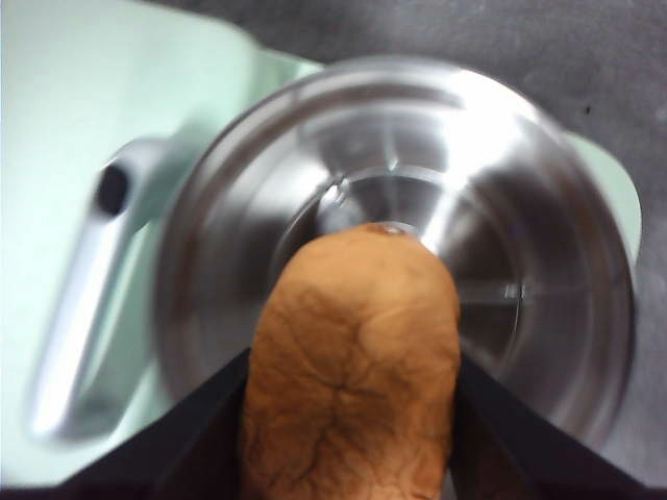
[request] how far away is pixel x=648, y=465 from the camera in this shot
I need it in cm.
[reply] Looks like 25.3 centimeters.
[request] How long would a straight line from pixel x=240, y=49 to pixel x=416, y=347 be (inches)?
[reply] It's about 7.2 inches.
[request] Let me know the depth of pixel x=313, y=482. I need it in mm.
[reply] The depth is 83 millimeters.
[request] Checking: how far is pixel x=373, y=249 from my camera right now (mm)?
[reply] Roughly 95 millimeters.
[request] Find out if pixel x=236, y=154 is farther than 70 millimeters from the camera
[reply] yes
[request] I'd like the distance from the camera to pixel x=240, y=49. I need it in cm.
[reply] The camera is 22.0 centimeters from pixel x=240, y=49.
